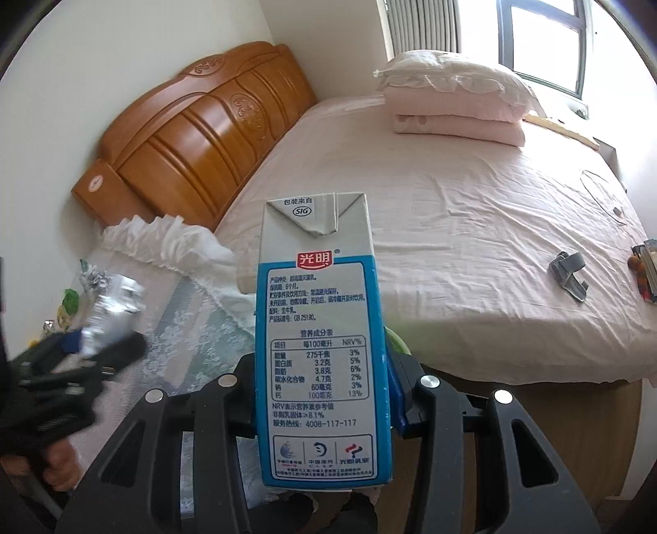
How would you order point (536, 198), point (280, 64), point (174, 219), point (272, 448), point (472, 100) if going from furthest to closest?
1. point (280, 64)
2. point (472, 100)
3. point (536, 198)
4. point (174, 219)
5. point (272, 448)

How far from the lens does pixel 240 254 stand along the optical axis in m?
0.761

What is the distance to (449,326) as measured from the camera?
503 mm

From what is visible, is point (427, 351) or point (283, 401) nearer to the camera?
point (283, 401)

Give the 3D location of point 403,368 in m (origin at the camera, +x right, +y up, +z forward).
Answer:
(0.027, -0.035, 0.084)

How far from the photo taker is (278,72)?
1084 millimetres

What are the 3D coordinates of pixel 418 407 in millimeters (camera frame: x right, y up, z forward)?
(29, -44, 69)

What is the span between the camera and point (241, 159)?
0.954m

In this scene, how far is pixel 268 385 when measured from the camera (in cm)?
7.2

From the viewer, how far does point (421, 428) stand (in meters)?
0.063

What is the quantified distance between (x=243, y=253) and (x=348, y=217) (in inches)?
28.47

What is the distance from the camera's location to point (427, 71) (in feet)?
2.343

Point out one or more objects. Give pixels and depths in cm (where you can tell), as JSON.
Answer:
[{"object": "carved wooden headboard", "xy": [201, 143], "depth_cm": 76.0}, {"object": "wide bed", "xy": [472, 229], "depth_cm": 62.7}, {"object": "window", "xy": [541, 37]}, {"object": "pillow", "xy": [455, 98], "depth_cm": 73.3}]

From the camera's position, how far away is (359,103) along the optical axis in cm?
126.9

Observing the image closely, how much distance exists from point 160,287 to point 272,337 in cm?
34.8

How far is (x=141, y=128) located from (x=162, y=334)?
724 millimetres

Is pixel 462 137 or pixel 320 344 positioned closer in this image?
pixel 320 344

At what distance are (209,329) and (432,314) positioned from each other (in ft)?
1.456
